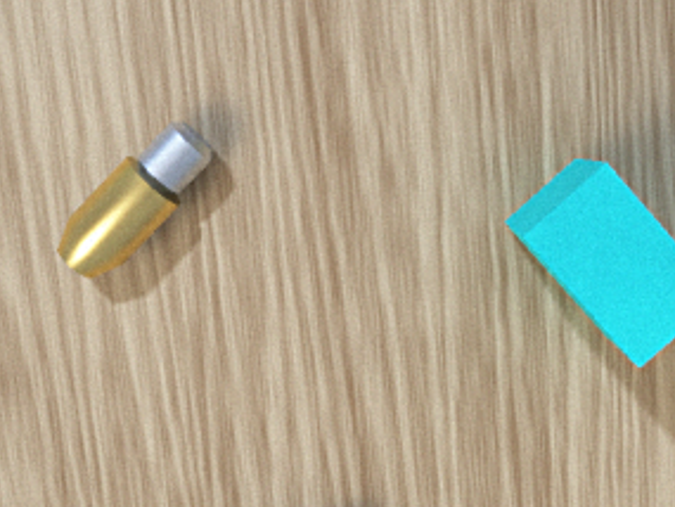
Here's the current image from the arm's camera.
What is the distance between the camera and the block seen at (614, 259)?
It's roughly 204 millimeters from the lens.
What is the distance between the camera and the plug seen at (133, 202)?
It's roughly 228 millimeters from the lens.
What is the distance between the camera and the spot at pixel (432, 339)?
It's roughly 243 millimeters from the lens.
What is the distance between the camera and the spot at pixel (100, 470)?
It's roughly 251 millimeters from the lens.
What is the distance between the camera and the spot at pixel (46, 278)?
It's roughly 247 millimeters from the lens.
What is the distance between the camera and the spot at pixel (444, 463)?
It's roughly 247 millimeters from the lens.
